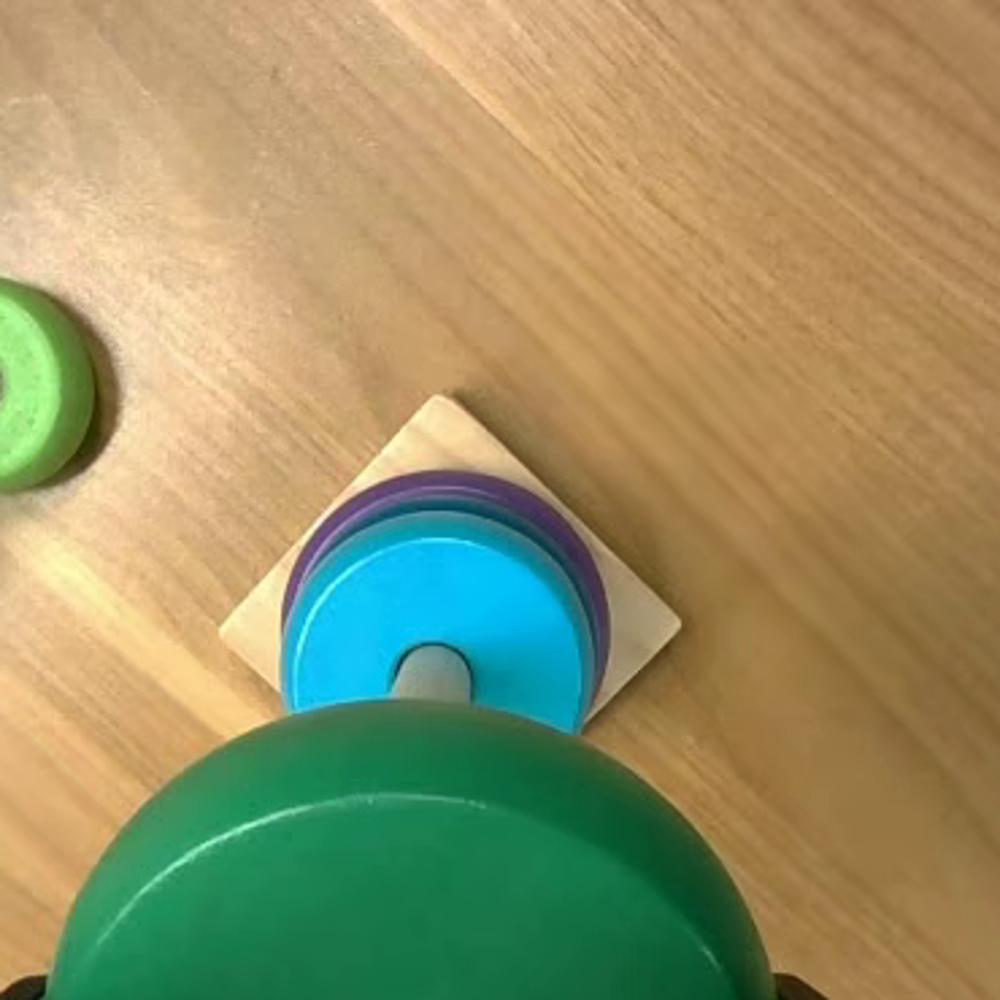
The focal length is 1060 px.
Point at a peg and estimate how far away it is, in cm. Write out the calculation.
Position in the image: (431, 674)
Edge pixels: (398, 672), (468, 672)
Apparent size = 468 - 398 = 70 px
Physical size ≈ 1.3 cm
Distance from the camera = focal length * physical size / apparent size = 1060 * 1.3 / 70 = 19.7 cm
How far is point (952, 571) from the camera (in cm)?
27.1
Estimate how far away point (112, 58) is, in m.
0.26
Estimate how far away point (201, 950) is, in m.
0.08
